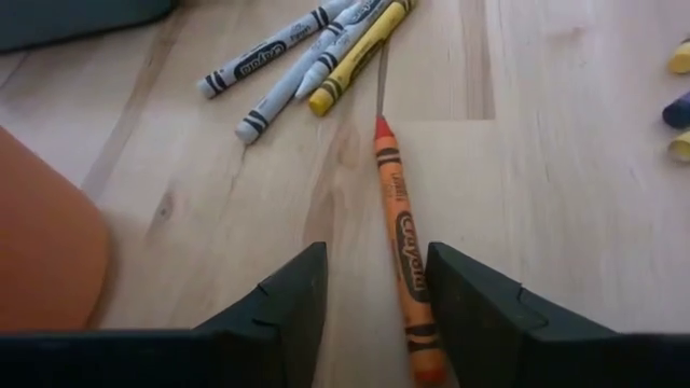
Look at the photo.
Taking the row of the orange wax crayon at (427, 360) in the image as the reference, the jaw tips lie above it.
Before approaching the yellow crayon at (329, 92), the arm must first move 0.7 inches to the left and 1.8 inches up.
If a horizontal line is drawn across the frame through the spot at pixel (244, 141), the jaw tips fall below it.
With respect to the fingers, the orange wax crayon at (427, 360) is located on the right.
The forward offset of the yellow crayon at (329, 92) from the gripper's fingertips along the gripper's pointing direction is 2.1 inches.
